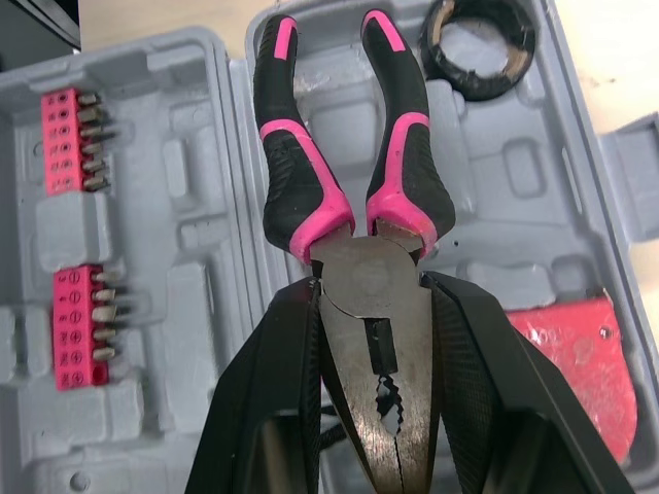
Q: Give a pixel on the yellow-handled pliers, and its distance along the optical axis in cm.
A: not in this picture
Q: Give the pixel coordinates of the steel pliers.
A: (350, 258)
